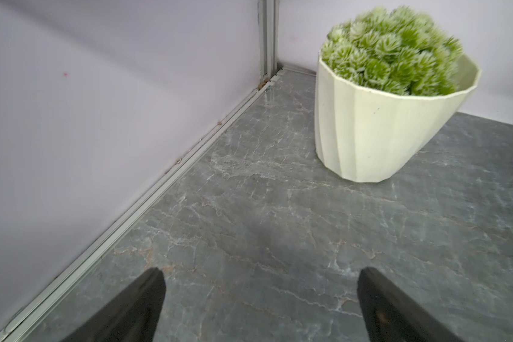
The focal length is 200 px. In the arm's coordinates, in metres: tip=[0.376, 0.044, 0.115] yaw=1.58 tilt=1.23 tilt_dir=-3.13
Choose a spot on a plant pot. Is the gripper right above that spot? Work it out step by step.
Plant pot: at (375, 126)
Going straight down, the gripper lands at: (261, 319)
Error right in the image ≈ 0.102 m
Error up in the image ≈ 0.114 m
Image right, in the arm's axes = (cos(yaw), sin(yaw)) = (cos(1.58), sin(1.58)) = (-0.009, 1.000)
Image up, in the arm's axes = (-sin(yaw), cos(yaw)) = (-1.000, -0.009)
Move = error right · image right + error up · image up = 0.102 · (-0.009, 1.000) + 0.114 · (-1.000, -0.009) = (-0.115, 0.101) m
Goal = tip + move = (0.376, 0.044) + (-0.115, 0.101) = (0.261, 0.145) m
Distance to move = √((-0.115)² + 0.101²) = 0.153 m
Lined up (within 0.02 m)? 0.153 ≥ 0.02, so no
